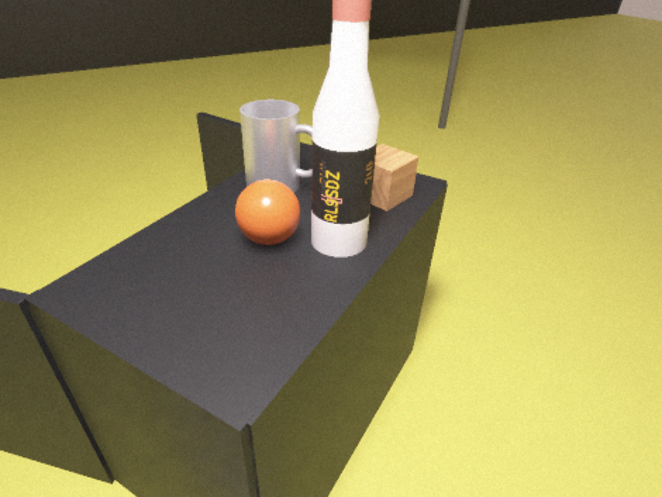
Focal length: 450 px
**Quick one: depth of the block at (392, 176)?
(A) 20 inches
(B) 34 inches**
A

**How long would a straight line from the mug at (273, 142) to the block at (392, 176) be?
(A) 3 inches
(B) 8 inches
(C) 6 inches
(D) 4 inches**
C

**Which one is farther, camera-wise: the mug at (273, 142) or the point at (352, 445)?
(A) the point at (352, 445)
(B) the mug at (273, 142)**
A

